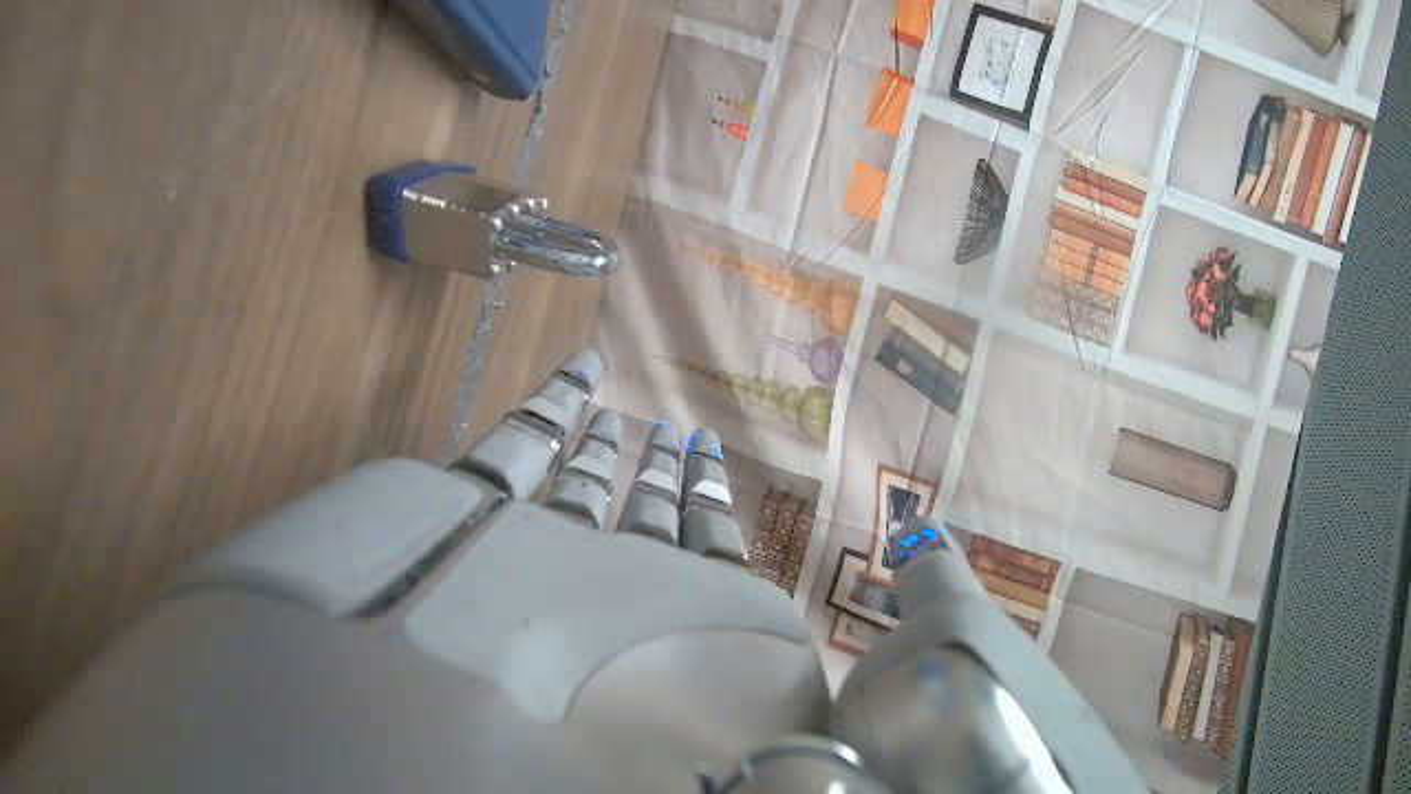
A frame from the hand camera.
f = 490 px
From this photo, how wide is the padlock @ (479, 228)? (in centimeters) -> Approximately 3.1 cm
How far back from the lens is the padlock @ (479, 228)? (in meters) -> Approximately 0.160 m
